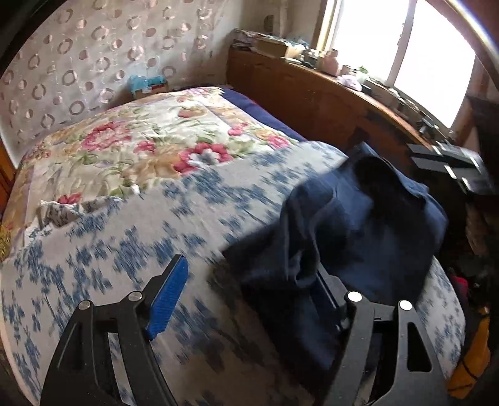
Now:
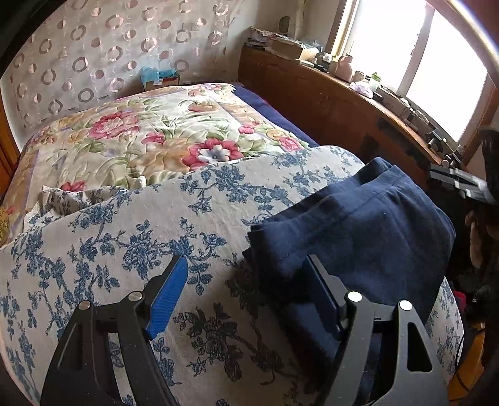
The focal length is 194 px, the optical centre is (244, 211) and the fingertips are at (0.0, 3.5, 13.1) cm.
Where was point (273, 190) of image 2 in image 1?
[251, 189]
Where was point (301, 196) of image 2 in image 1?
[279, 193]
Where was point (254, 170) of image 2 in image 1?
[232, 172]
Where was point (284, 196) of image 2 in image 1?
[262, 195]
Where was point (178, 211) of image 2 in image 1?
[160, 215]
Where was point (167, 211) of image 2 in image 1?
[150, 216]
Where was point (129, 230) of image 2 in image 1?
[118, 235]
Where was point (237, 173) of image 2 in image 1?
[216, 176]
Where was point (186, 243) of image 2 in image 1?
[169, 245]
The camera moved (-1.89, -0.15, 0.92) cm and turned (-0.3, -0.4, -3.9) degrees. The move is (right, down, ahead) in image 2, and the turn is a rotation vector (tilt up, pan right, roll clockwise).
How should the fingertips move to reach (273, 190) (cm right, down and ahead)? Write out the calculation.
Match in image 1: (251, 189)
Lens distortion: small
Without the rotation = (251, 189) rotated by (0.3, 0.4, 3.9) degrees = (254, 189)
Disparity in x = 254 - 273 = -19 px
Pixels from centre = 254 - 244 = 10 px
Depth = (focal length * move right - pixels from centre * move ahead) / disparity = (194 * (-1.89) - 10 * 0.92) / (-19) = (-366.66 - 9.2) / (-19) = -375.86 / (-19) = 19.8 cm
Right of the camera = (x - centre x) * depth / focal length = (273 - 244) * 19.8 / 194 = 3.0 cm
Down from the camera = (y - centre y) * depth / focal length = (190 - 211) * 19.8 / 194 = -2.1 cm
Offset = (right, down, depth) - fingertips = (3.0, -2.1, 19.8) - (0.0, 3.5, 13.1) = (3.0, -5.6, 6.7) cm
Is that point where the fingertips would close? no
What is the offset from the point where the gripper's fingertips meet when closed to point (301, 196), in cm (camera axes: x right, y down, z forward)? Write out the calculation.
Match in image 1: (279, 193)
Lens distortion: too large to triangulate
Estimated depth: about 19.1 cm
Right of the camera: about 5.8 cm
Down from the camera: about -1.5 cm
Offset = (right, down, depth) - fingertips = (5.8, -1.5, 19.1) - (0.0, 3.5, 13.1) = (5.8, -5.0, 6.0) cm
Is that point where the fingertips would close? no
